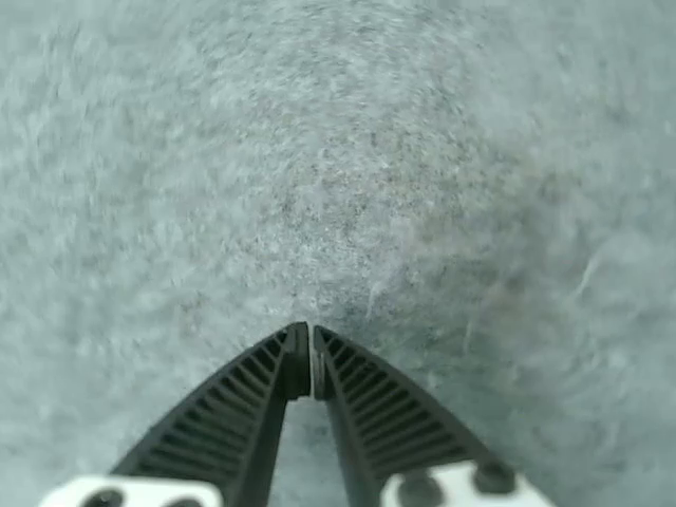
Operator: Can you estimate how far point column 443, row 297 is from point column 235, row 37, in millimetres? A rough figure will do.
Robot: 157 mm
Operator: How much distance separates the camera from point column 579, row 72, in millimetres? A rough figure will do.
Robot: 208 mm
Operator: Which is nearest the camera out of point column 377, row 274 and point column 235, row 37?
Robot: point column 377, row 274
